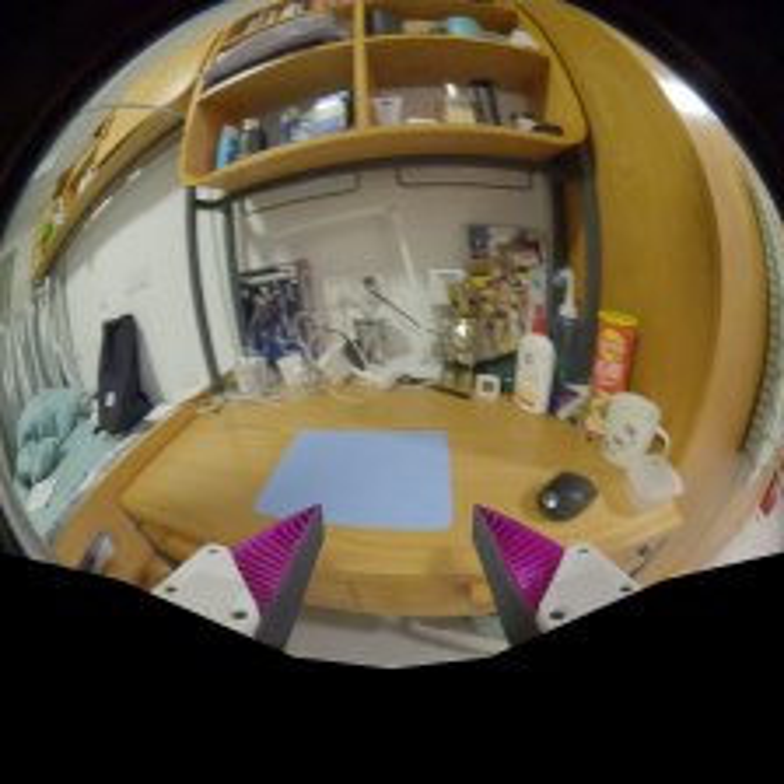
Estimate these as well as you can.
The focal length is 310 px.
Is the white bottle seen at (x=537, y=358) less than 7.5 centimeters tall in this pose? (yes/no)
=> No
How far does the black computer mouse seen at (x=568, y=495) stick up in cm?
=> 4.0
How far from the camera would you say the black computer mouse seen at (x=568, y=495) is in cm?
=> 29.5
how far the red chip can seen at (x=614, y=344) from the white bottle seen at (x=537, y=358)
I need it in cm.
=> 14.8
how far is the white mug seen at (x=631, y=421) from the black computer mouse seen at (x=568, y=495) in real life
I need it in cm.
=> 15.4
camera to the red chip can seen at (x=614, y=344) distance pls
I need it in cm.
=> 37.3
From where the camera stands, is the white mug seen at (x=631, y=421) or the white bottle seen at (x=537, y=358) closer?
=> white mug
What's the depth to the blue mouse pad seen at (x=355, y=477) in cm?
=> 42.2
